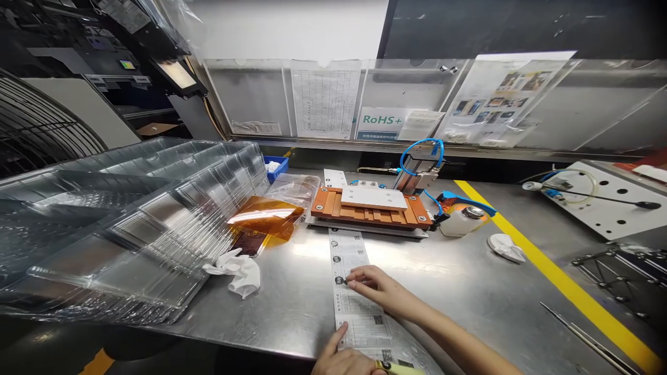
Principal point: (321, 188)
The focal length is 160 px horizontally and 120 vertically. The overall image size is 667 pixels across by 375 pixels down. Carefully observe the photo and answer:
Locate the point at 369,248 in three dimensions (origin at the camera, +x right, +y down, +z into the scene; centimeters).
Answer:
(12.7, 21.1, 43.8)

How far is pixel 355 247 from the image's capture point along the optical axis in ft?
1.41

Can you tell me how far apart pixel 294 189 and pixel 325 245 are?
260 millimetres

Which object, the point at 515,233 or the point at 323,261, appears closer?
the point at 323,261

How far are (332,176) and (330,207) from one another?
1.041ft

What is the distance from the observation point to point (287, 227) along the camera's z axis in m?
0.47

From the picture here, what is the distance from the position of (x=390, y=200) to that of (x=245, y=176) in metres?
0.40

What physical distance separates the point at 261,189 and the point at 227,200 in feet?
0.58

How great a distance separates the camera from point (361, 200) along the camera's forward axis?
0.43m

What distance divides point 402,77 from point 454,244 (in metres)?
0.64

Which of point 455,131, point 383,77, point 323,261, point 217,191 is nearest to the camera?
point 217,191

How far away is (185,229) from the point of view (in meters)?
0.28

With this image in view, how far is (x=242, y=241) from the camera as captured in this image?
1.479ft

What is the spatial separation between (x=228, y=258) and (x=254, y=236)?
9.5cm

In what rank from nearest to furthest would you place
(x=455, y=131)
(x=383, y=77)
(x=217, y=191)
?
1. (x=217, y=191)
2. (x=383, y=77)
3. (x=455, y=131)

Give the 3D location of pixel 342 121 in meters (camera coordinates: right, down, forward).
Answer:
(0.074, -0.320, 0.591)

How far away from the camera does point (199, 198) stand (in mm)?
303

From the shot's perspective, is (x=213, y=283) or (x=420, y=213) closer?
(x=213, y=283)

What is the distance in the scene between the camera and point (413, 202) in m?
0.47

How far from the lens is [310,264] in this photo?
39.3cm

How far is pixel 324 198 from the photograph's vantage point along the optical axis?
470 mm

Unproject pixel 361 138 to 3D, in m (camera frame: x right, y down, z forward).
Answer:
(0.150, -0.254, 0.636)

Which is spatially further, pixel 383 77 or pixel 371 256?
pixel 383 77
